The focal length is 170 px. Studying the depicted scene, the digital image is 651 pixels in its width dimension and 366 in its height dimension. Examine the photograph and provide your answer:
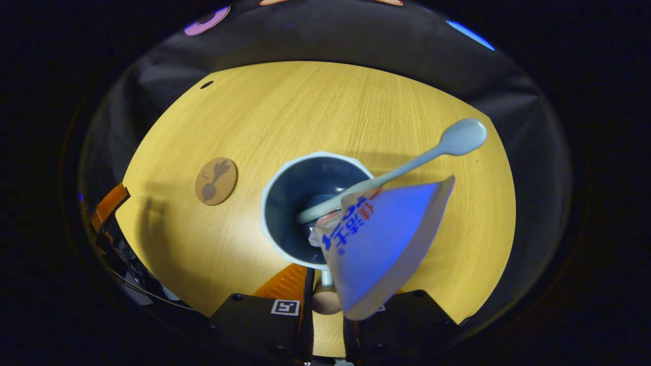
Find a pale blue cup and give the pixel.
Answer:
(297, 213)

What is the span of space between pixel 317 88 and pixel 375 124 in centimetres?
15.5

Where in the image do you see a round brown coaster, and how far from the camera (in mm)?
(216, 181), 195 mm

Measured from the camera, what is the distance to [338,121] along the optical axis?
23.6 centimetres

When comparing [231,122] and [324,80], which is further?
[324,80]

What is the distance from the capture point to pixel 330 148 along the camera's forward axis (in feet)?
0.71

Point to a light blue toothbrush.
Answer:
(407, 165)

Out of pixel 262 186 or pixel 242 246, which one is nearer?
pixel 242 246

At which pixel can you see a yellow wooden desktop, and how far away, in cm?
[315,112], 24.4 cm

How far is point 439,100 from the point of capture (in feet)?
0.91

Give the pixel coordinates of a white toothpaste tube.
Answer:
(379, 244)

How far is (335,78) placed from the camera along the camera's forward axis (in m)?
0.29

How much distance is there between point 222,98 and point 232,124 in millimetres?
144

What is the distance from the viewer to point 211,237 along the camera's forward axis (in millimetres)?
168

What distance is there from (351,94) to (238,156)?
0.790ft

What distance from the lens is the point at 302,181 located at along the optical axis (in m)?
0.12

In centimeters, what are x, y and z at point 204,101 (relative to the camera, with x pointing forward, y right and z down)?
(28.2, -32.5, -25.8)

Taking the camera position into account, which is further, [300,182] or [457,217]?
[457,217]

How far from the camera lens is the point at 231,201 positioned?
0.616ft

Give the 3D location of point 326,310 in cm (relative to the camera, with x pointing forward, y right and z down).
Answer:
(6.5, 0.0, 7.7)

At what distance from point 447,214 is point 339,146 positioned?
0.614 ft

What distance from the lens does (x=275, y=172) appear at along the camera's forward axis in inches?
7.98
